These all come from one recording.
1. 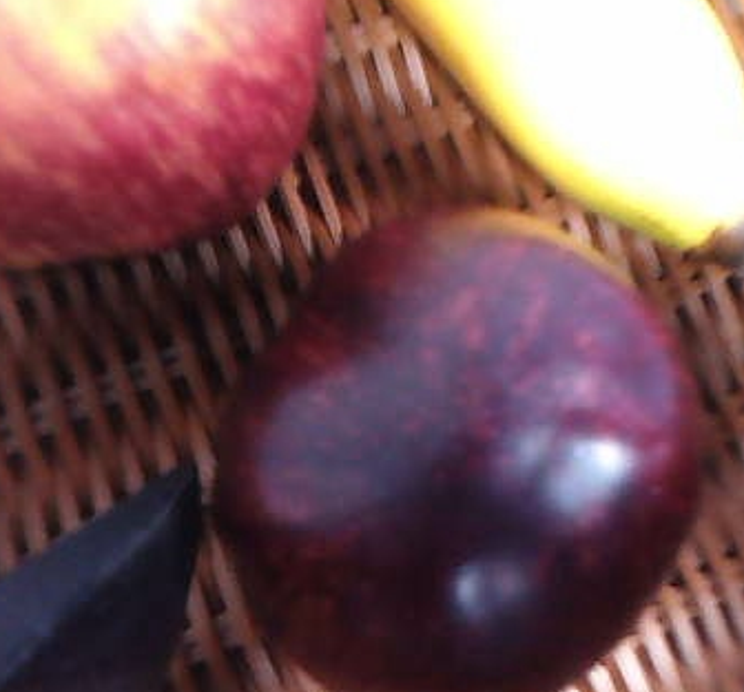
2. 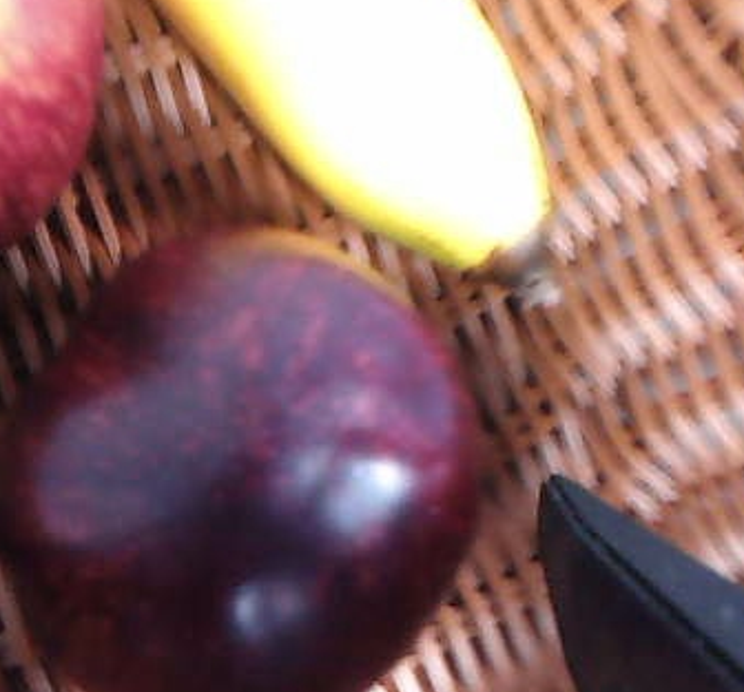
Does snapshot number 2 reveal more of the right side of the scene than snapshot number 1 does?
yes
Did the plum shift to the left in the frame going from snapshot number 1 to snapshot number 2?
yes
